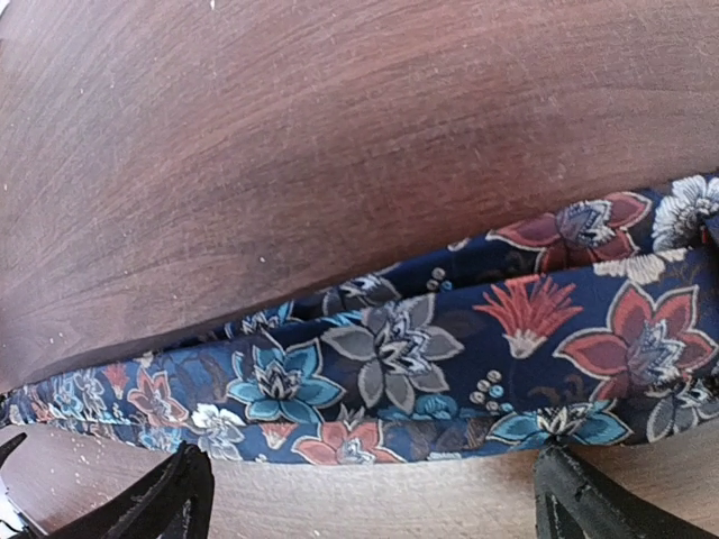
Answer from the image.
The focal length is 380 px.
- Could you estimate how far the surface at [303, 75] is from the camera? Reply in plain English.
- The scene depth at the surface at [303, 75] is 4.3 inches.
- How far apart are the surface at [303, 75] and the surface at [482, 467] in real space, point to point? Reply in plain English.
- Between the surface at [303, 75] and the surface at [482, 467], the distance is 5.2 inches.
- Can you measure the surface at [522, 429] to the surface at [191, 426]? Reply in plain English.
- The distance from the surface at [522, 429] to the surface at [191, 426] is 4.7 inches.
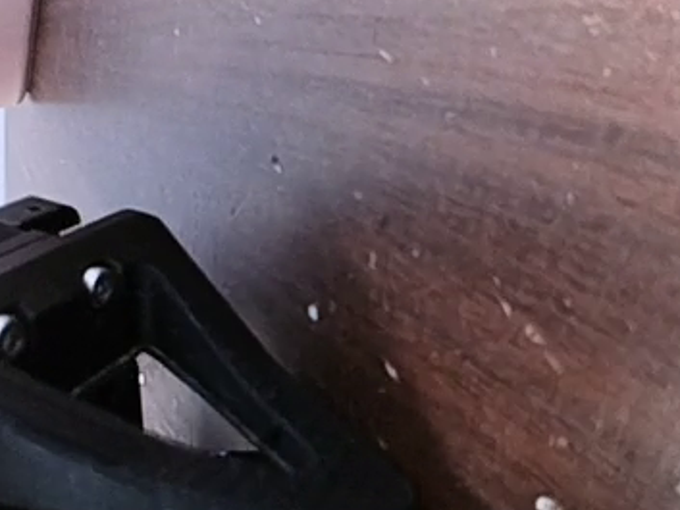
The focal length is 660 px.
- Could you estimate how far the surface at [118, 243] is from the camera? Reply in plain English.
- The scene depth at the surface at [118, 243] is 4.4 inches.
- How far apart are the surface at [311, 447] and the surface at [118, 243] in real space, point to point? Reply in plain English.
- Between the surface at [311, 447] and the surface at [118, 243], the distance is 2.0 inches.
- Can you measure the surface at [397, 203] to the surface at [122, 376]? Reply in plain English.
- The distance from the surface at [397, 203] to the surface at [122, 376] is 3.2 inches.
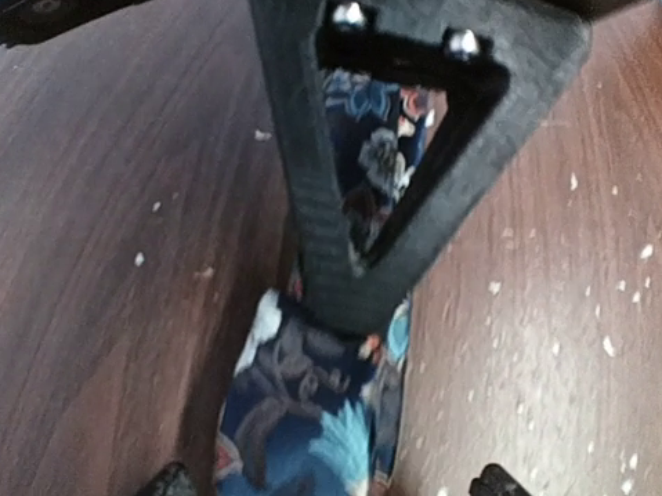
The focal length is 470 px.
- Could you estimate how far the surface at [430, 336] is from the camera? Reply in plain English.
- The scene depth at the surface at [430, 336] is 5.5 inches.
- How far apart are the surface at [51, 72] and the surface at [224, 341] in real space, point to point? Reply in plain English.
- Between the surface at [51, 72] and the surface at [224, 341], the distance is 7.0 inches.
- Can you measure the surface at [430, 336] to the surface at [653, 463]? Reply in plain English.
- The distance from the surface at [430, 336] to the surface at [653, 463] is 3.5 inches.
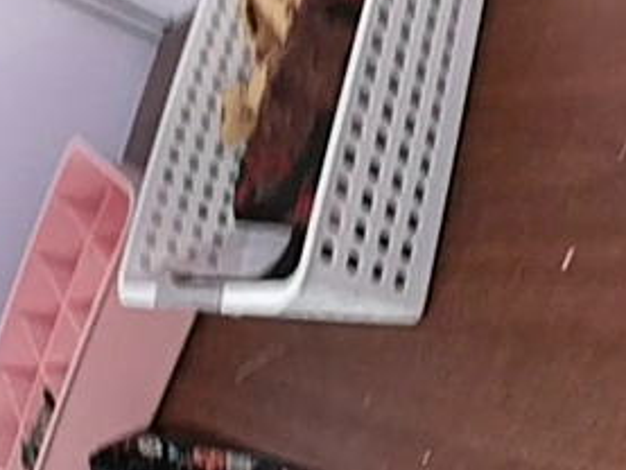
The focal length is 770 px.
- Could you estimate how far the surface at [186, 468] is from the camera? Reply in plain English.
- The scene depth at the surface at [186, 468] is 19.3 inches.
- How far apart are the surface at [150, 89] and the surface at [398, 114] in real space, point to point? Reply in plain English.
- Between the surface at [150, 89] and the surface at [398, 114], the distance is 21.7 inches.
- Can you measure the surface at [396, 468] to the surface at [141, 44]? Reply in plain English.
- The distance from the surface at [396, 468] to the surface at [141, 44] is 27.6 inches.
